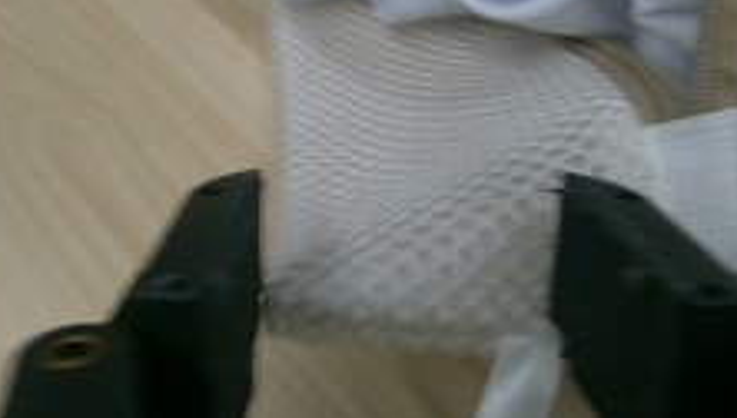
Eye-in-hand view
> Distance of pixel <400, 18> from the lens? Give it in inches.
around 7.0 inches
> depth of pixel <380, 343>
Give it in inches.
around 4.8 inches
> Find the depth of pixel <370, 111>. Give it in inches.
around 6.7 inches
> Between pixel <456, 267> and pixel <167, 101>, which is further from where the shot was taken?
pixel <167, 101>
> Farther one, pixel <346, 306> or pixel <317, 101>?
pixel <317, 101>
